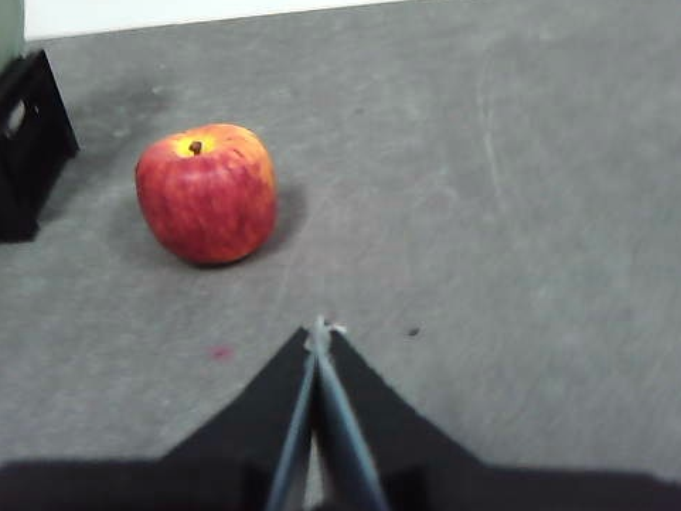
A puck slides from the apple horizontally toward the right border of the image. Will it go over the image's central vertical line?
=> Yes
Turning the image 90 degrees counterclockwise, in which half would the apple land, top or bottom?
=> Bottom
